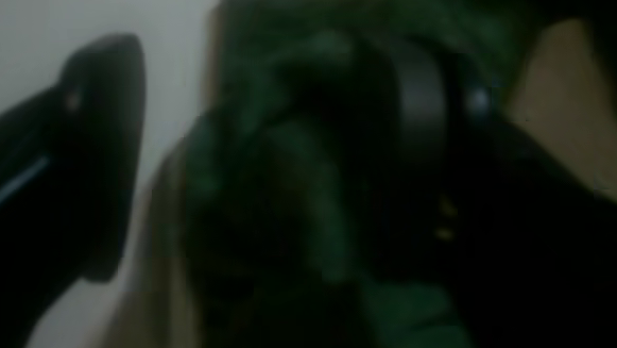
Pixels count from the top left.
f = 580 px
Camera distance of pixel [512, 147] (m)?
0.078 m
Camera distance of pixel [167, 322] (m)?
0.147 m
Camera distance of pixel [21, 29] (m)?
0.141 m
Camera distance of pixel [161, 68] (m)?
0.142 m
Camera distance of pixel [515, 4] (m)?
0.131 m
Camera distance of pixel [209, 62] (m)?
0.141 m
